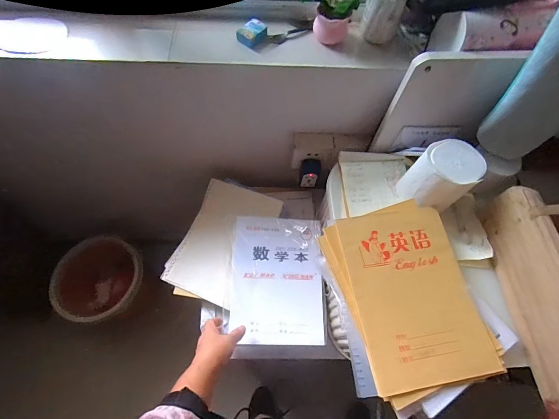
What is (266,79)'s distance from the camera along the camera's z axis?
656 mm

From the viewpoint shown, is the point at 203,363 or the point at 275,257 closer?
the point at 203,363

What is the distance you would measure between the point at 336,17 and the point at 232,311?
0.546m

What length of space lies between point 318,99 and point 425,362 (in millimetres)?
524

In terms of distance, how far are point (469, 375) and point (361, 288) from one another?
0.185 m

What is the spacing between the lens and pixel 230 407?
1015mm

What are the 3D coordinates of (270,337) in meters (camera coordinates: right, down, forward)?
(-0.017, 0.244, 0.559)

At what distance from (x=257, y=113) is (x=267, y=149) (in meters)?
0.088

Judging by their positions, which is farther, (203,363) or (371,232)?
(371,232)

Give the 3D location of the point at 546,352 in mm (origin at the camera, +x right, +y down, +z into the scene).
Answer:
(387, 208, 427)

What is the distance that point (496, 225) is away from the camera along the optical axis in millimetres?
506

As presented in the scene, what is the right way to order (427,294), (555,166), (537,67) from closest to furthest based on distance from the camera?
(537,67) < (427,294) < (555,166)

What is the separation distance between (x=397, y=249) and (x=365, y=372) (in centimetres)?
19.1

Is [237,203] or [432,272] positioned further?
[237,203]

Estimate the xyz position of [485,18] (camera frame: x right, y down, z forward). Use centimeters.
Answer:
(28.1, -26.1, 40.1)

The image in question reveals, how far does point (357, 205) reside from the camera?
1.801ft

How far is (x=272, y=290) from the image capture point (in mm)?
600

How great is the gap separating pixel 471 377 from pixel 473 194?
32.1cm

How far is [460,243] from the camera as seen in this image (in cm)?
53.0

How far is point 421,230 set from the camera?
49.4 centimetres

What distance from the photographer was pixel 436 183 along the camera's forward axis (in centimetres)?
46.0

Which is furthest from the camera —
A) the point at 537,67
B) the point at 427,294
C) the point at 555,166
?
the point at 555,166

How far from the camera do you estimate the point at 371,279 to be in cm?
45.9
